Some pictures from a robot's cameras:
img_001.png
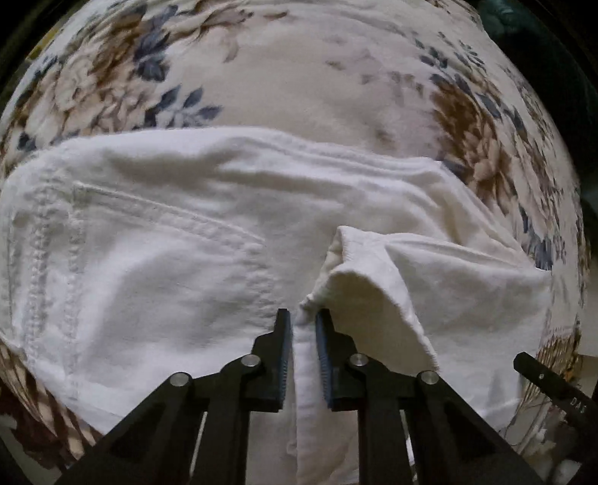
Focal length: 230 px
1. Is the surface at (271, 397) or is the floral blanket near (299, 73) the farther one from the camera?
The floral blanket near (299, 73).
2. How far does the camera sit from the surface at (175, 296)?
5.1 inches.
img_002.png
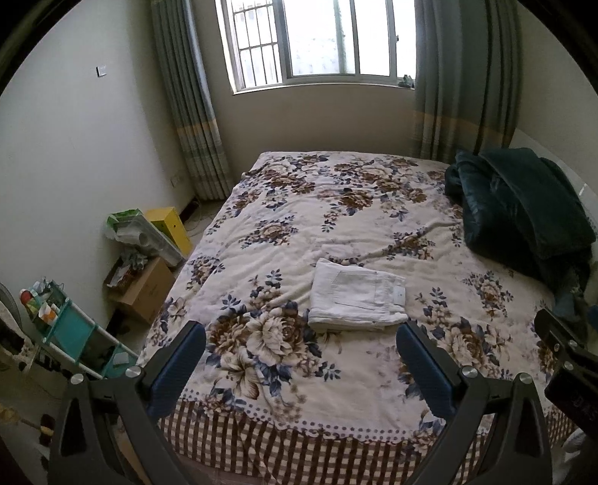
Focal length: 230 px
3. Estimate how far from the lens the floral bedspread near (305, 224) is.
36.6 inches.
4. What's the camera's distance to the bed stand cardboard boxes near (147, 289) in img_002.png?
44.0 inches.
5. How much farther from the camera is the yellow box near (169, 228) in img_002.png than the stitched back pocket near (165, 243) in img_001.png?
48.6 inches.
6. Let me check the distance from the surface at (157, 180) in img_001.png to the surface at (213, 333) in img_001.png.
4.5 inches.
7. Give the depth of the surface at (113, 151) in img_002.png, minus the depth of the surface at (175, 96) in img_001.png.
34.8 inches.
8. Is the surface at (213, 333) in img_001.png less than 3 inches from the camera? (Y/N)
N.
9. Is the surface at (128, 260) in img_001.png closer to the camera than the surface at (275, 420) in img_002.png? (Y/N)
Y.
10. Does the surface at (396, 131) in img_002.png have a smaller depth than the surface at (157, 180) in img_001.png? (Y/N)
N.
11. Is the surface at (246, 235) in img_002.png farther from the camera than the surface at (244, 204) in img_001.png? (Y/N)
Y.
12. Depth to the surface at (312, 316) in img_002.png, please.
23.1 inches.
